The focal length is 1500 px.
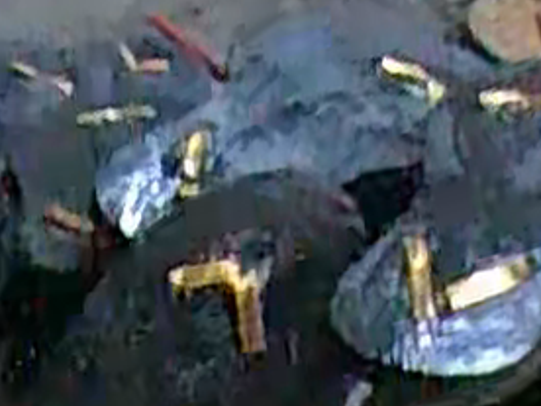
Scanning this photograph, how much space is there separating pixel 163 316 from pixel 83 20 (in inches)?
24.17

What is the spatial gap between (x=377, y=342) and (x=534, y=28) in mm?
533

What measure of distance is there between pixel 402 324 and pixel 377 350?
0.012 meters

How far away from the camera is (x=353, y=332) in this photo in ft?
1.667

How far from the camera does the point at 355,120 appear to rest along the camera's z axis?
2.094ft

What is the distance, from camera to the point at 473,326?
1.629 ft

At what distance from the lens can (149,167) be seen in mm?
571

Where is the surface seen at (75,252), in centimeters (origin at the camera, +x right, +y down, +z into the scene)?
(-7.4, 1.9, 56.8)

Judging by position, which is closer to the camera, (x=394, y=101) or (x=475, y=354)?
(x=475, y=354)

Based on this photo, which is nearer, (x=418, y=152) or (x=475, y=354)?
(x=475, y=354)

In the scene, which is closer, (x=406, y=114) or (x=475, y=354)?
(x=475, y=354)

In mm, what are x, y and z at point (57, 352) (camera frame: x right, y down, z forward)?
(-80, 56, 561)

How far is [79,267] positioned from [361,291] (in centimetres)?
11.5

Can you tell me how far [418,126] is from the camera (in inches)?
25.15

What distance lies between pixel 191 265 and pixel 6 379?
0.089 metres

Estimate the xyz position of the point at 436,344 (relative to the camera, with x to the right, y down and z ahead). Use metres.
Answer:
(0.054, 0.046, 0.497)

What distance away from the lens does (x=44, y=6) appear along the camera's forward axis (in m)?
1.050

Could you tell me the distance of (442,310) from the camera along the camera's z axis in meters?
0.503

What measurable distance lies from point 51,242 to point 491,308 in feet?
0.571

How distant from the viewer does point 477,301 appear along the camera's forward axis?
1.661 ft

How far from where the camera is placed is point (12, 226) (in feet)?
1.933
